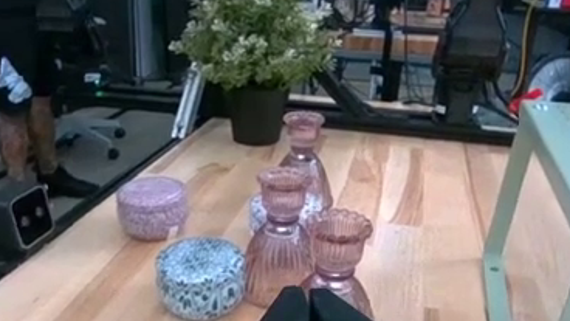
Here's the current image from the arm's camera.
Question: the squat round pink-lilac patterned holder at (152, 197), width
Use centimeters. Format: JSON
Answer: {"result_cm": 6}

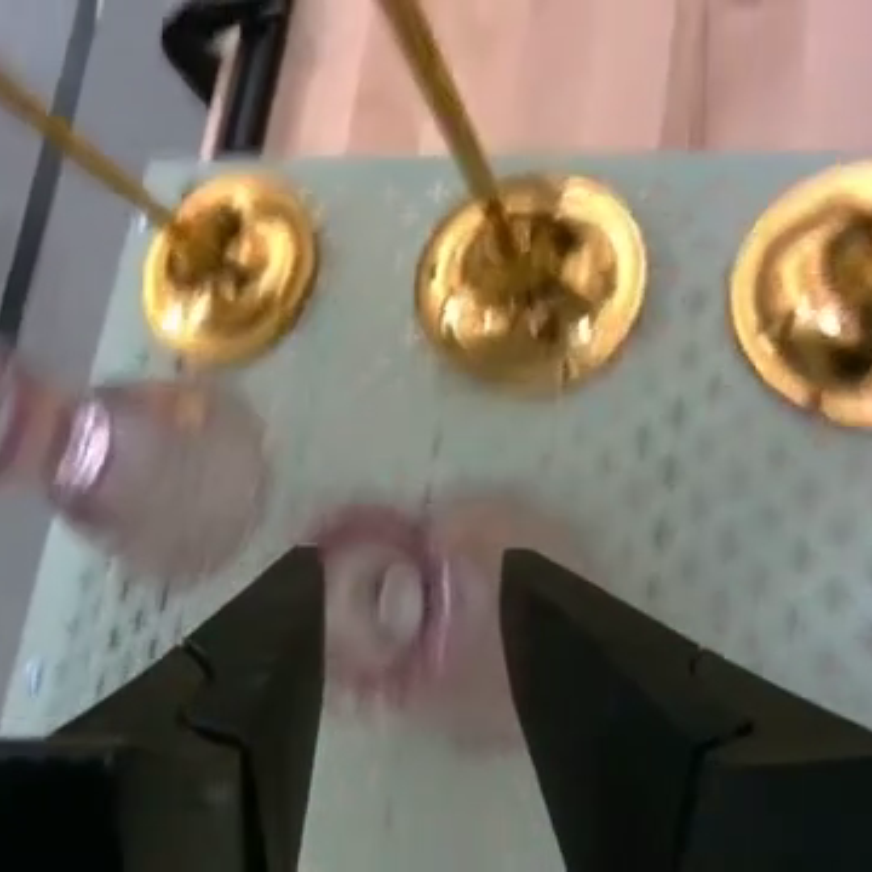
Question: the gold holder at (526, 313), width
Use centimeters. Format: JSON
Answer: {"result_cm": 6}

